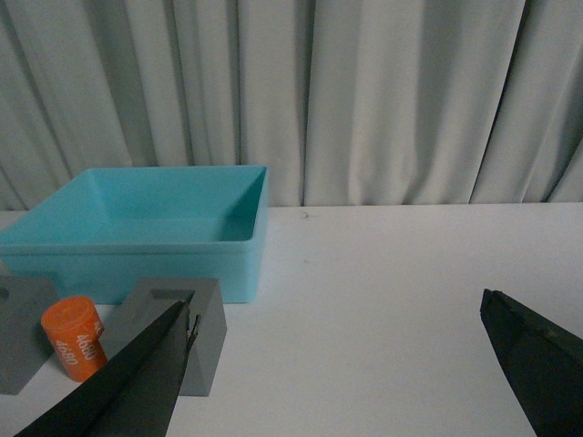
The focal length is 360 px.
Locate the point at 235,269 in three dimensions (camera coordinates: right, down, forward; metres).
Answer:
(-0.068, 0.056, 0.437)

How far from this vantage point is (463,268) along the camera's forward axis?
1.757 feet

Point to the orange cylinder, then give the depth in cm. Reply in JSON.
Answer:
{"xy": [76, 336], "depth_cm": 34.5}

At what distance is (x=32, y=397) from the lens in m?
0.37

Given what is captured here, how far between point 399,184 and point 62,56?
59.7 centimetres

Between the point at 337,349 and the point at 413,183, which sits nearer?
the point at 337,349

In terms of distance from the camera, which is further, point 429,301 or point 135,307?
point 429,301

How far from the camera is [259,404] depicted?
355 mm

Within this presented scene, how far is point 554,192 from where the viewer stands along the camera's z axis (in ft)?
2.28

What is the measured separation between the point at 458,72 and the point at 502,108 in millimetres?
107

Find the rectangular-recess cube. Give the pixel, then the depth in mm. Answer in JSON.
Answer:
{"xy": [209, 332], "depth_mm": 362}

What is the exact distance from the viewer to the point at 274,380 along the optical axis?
0.38 m

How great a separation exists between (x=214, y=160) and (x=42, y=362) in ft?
1.26

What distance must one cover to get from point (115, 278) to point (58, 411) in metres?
0.43

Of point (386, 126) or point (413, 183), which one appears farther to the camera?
point (413, 183)

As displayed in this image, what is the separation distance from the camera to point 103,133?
61.8 cm

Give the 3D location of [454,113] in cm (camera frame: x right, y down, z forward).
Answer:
(27.2, -18.4, 60.5)

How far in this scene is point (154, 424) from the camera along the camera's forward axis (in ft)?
0.26

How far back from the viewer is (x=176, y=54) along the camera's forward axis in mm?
560

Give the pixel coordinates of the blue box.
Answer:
(138, 237)
